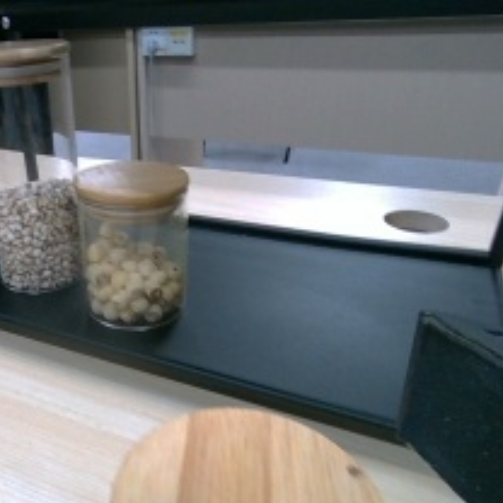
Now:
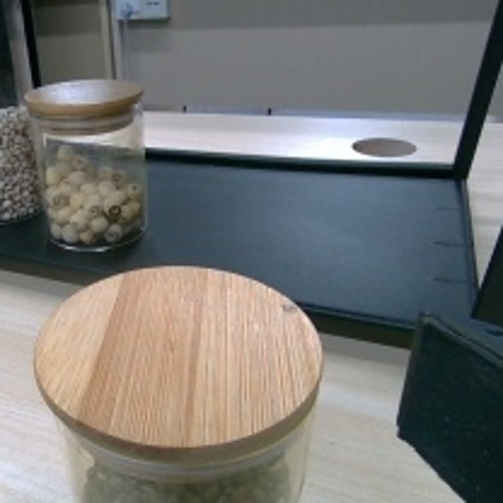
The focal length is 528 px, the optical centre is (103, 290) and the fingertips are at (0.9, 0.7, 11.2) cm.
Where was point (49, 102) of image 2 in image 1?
[99, 191]
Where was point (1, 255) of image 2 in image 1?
[41, 330]
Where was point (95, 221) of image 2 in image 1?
[136, 302]
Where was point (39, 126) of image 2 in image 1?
[86, 209]
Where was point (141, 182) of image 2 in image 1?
[181, 262]
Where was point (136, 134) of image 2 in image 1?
[178, 217]
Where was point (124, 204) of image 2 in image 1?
[165, 285]
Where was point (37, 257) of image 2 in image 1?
[77, 336]
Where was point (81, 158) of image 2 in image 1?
[122, 234]
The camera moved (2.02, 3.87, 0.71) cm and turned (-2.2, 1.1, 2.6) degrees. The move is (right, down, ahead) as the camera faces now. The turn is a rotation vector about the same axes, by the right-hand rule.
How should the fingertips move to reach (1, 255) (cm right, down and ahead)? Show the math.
In image 1: (41, 330)
Lens distortion: small
With the camera's turn undone = (41, 330) rotated by (2.2, -1.1, -2.6) degrees = (32, 313)
Shift in y = 313 - 255 = 58 px
Pixels from centre = 313 - 290 = 23 px
Depth = (focal length * move down - pixels from centre * move ahead) / shift = (528 * 3.87 - 23 * 0.71) / 58 = (2043.36 - 16.33) / 58 = 2027.03 / 58 = 34.9 cm
Right of the camera = (x - centre x) * depth / focal length = (1 - 103) * 34.9 / 528 = -6.7 cm
Down from the camera = (y - centre y) * depth / focal length = (255 - 290) * 34.9 / 528 = -2.3 cm
From the fingertips = (right, down, depth) - fingertips = (-6.7, -2.3, 34.9) - (0.9, 0.7, 11.2) = (-7.6, -3.0, 23.7) cm
Is that point where the fingertips would close? no
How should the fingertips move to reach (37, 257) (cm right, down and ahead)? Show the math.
In image 1: (77, 336)
Lens distortion: small
With the camera's turn undone = (77, 336) rotated by (2.2, -1.1, -2.6) degrees = (69, 317)
Shift in y = 317 - 257 = 60 px
Pixels from centre = 317 - 290 = 27 px
Depth = (focal length * move down - pixels from centre * move ahead) / shift = (528 * 3.87 - 27 * 0.71) / 60 = (2043.36 - 19.17) / 60 = 2024.19 / 60 = 33.7 cm
Right of the camera = (x - centre x) * depth / focal length = (37 - 103) * 33.7 / 528 = -4.2 cm
Down from the camera = (y - centre y) * depth / focal length = (257 - 290) * 33.7 / 528 = -2.1 cm
From the fingertips = (right, down, depth) - fingertips = (-4.2, -2.1, 33.7) - (0.9, 0.7, 11.2) = (-5.1, -2.8, 22.5) cm
Is that point where the fingertips would close? no
